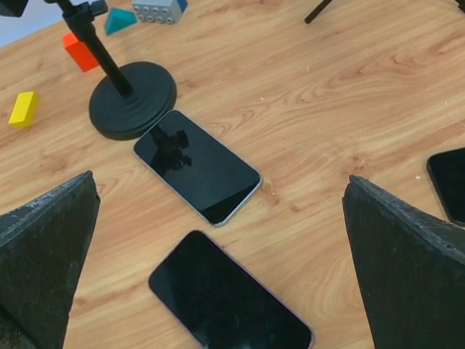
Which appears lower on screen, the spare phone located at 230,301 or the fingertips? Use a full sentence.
The spare phone located at 230,301 is lower in the picture.

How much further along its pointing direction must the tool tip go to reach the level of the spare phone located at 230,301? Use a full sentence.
The fingertips would come level with the spare phone located at 230,301 after a forward move of 0.038m.

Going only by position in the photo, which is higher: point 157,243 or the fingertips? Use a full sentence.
In the photo, the fingertips appear higher than point 157,243.

